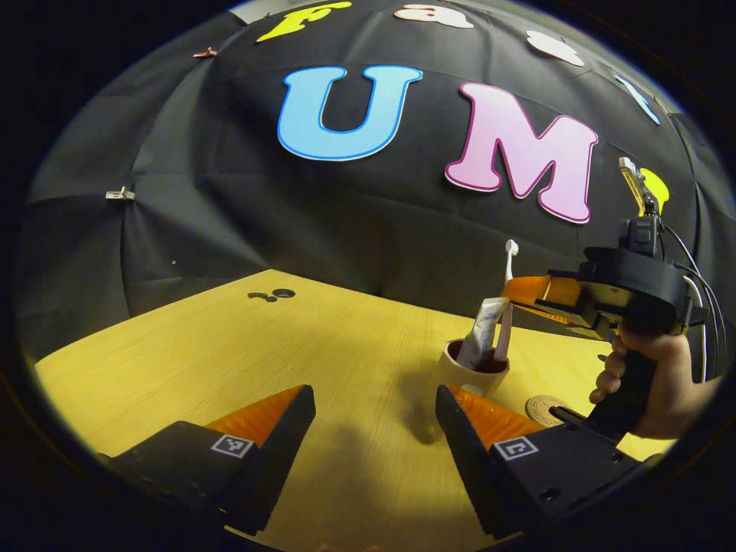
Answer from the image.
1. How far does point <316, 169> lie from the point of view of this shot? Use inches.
18.6 inches.
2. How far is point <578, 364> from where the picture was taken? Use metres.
0.349 metres.
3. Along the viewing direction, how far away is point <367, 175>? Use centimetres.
46.0 centimetres.
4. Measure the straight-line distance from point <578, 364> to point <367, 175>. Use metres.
0.645 metres.
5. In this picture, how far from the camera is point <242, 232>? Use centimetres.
56.1 centimetres.
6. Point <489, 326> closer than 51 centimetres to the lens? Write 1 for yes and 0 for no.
1
